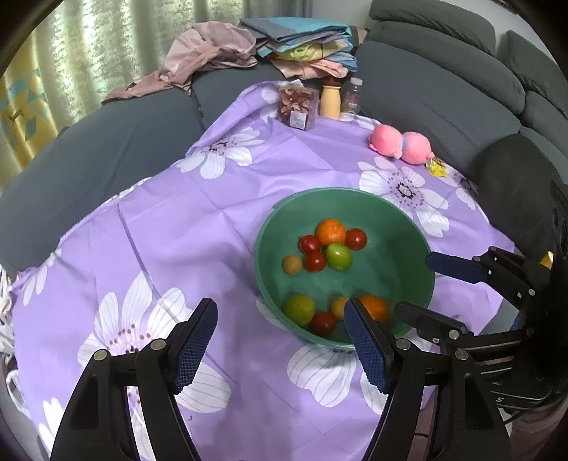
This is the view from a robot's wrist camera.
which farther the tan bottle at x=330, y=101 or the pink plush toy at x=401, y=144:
tan bottle
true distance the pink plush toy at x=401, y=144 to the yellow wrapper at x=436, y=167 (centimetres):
14.9
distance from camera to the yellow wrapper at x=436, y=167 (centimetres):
48.9
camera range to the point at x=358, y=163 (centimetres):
46.3
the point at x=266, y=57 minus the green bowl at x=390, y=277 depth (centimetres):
22.0
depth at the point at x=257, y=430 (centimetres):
17.2
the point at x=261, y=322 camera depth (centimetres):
22.9
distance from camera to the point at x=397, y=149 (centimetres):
46.1
